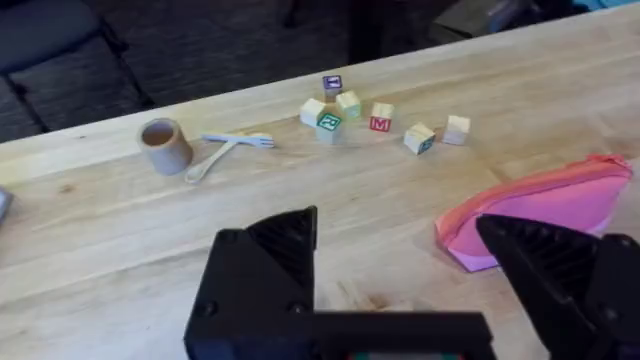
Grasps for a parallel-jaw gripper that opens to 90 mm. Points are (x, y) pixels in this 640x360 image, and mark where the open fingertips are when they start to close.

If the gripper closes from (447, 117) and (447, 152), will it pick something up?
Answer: Yes

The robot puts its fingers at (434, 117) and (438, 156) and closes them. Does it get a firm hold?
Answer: No

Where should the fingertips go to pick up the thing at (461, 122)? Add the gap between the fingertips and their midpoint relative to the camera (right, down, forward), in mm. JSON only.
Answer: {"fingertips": [[436, 131], [471, 138]], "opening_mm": 52, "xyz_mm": [203, -73, 541]}

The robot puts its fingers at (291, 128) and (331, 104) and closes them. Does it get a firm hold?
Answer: Yes

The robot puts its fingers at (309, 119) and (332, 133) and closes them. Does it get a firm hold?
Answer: No

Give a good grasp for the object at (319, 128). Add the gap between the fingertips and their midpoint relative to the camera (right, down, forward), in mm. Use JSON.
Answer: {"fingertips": [[305, 133], [331, 108]], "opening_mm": 64, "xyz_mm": [2, -100, 568]}

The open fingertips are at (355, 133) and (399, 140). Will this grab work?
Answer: No

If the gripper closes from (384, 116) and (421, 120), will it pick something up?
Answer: No

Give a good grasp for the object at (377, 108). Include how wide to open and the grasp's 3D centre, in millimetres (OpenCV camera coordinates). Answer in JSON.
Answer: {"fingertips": [[364, 119], [397, 124]], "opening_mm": 50, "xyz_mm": [98, -96, 561]}

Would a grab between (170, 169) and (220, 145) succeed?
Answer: No

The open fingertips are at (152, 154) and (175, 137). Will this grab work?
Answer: No

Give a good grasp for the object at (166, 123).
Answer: [[140, 160], [191, 133]]

